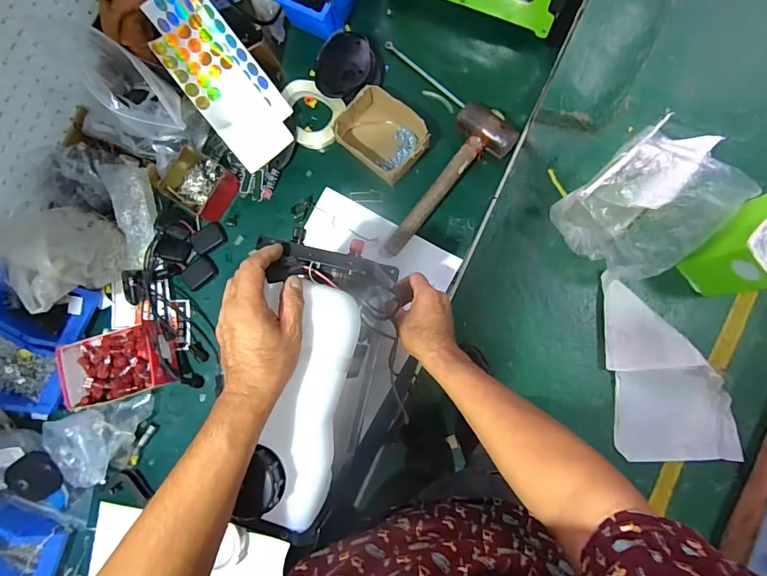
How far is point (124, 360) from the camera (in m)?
0.685
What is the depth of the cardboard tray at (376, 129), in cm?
69.5
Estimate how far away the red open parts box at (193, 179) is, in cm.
74.0
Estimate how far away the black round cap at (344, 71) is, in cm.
71.6
